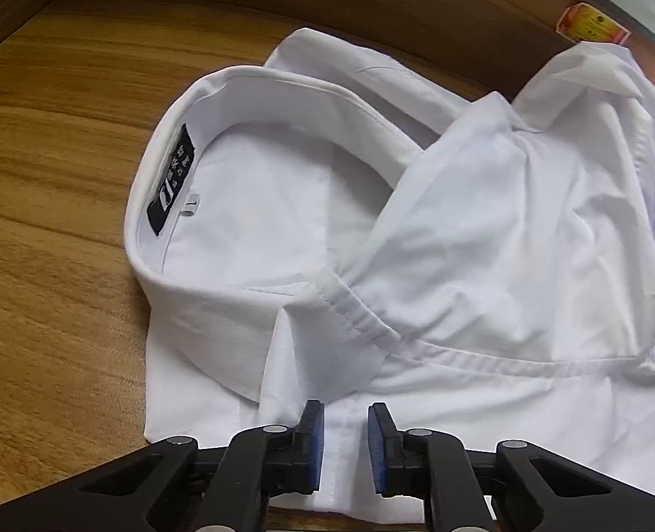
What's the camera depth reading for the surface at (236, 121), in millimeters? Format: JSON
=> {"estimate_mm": 221}
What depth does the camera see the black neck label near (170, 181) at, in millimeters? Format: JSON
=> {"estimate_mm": 178}
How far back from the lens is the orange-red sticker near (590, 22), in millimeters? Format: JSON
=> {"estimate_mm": 277}
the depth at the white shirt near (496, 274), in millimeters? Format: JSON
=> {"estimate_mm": 179}
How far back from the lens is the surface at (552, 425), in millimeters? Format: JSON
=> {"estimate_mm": 160}
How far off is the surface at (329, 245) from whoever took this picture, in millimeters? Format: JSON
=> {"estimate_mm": 201}
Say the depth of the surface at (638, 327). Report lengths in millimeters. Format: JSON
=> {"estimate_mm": 191}
